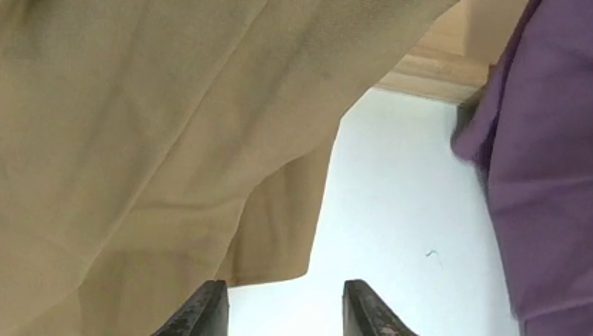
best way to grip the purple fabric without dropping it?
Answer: pinch a fold firmly
Could you tell me how far apart the brown garment @ <106, 83> and pixel <10, 322> really are (millimetres)?
Answer: 155 mm
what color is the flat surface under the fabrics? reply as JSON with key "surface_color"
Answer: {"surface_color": "white"}
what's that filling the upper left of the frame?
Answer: It's a piece of brown fabric with loose folds.
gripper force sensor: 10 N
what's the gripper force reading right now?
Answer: 10 N
